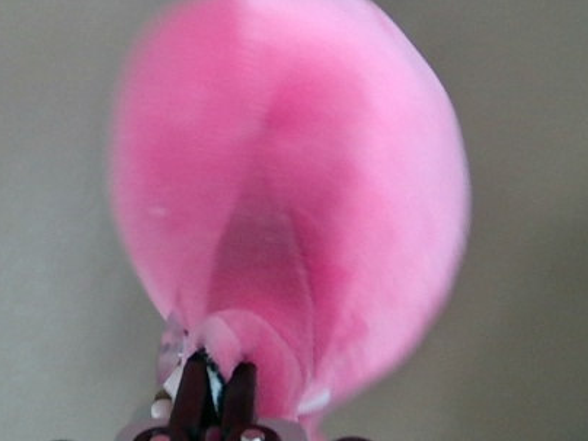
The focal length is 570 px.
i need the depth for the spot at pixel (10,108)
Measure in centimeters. approx. 44cm
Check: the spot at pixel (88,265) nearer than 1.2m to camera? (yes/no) yes
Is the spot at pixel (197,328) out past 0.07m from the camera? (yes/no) yes
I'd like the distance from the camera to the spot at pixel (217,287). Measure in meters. approx. 0.19m
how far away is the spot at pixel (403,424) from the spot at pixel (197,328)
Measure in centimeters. approx. 62cm
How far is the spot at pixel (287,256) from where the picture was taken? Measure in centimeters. approx. 20cm
